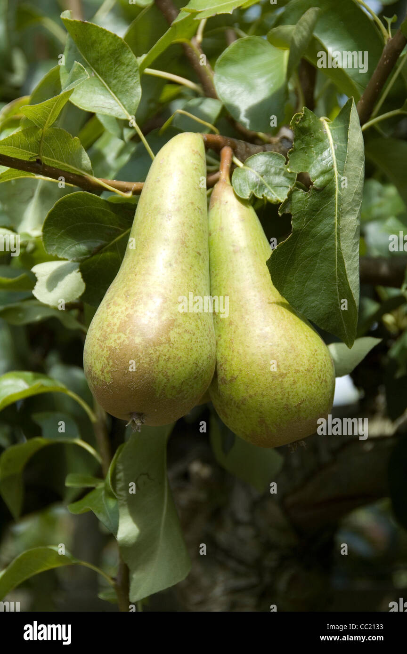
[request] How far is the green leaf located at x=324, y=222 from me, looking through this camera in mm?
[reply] 428
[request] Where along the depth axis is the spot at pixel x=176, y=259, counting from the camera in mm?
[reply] 410
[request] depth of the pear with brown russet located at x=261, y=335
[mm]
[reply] 408
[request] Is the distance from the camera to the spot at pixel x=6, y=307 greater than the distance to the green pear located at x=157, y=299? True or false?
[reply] True.
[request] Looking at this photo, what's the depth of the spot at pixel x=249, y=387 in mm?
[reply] 405
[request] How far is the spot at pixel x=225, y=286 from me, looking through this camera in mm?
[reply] 431
